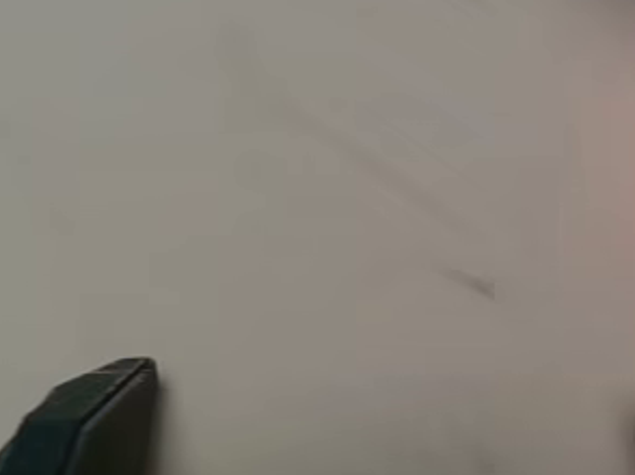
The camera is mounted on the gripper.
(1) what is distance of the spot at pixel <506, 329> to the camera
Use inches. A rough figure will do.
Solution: It's about 6 inches away.
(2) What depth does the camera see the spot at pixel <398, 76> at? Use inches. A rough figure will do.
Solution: Roughly 7 inches.
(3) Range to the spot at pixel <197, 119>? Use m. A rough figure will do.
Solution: Around 0.15 metres.
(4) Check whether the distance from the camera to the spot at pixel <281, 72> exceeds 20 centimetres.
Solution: no
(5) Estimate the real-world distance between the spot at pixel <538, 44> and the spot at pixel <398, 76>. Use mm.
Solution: I get 34 millimetres.
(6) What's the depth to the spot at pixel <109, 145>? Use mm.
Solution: It's about 146 millimetres away.
